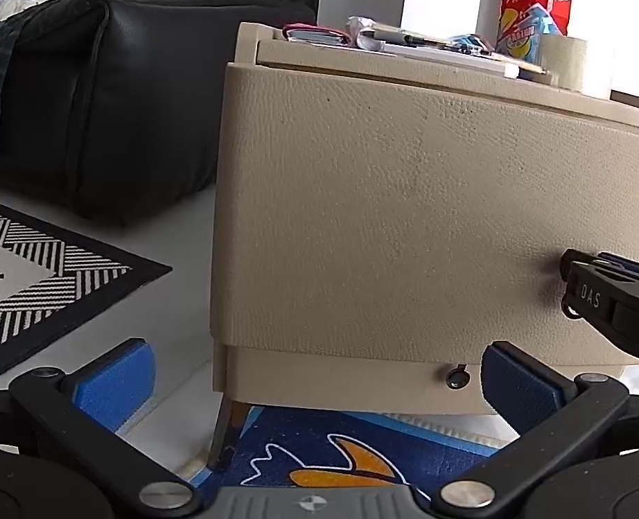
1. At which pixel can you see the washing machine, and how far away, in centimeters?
I don't see any washing machine in this image.
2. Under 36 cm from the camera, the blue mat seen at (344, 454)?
no
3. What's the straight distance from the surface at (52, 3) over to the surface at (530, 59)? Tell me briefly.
Estimated: 99.8 cm.
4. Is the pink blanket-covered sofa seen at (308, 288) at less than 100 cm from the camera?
I can't answer that: there isn't a pink blanket-covered sofa in the photo.
